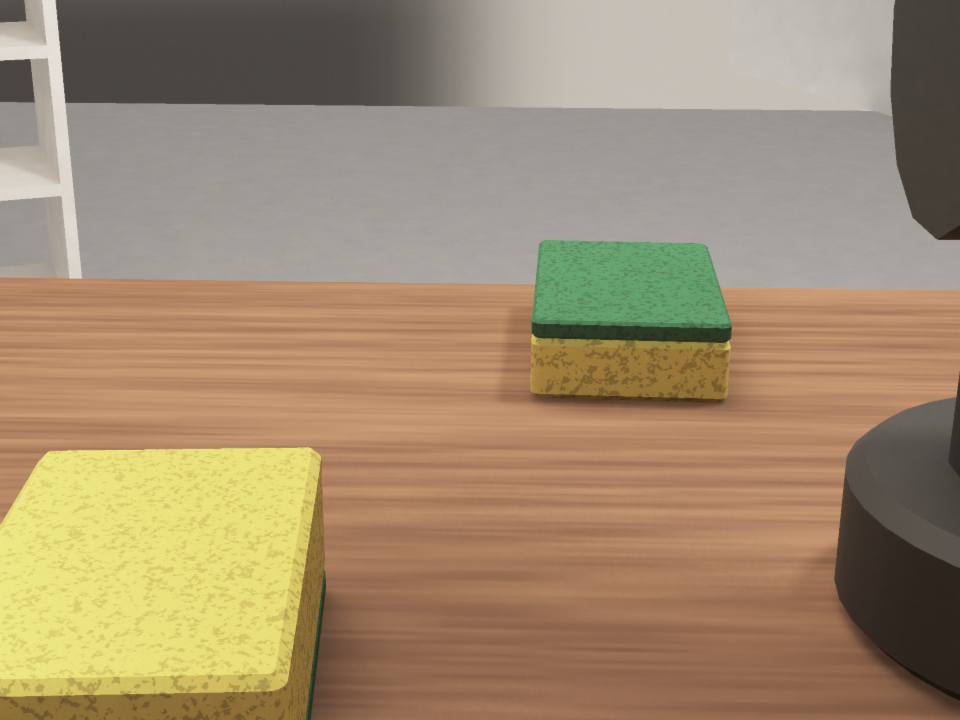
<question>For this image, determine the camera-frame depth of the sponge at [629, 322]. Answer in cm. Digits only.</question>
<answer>43.3</answer>
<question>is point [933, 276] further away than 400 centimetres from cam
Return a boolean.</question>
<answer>false</answer>
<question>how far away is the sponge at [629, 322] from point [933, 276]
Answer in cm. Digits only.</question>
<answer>265.6</answer>
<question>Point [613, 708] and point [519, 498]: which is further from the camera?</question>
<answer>point [519, 498]</answer>
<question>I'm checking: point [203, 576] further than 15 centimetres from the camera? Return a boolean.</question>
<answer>true</answer>
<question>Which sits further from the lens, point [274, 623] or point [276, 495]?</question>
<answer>point [276, 495]</answer>
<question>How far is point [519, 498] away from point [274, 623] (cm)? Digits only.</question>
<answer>13.8</answer>
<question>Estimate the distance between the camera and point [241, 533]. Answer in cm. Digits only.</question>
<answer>27.9</answer>
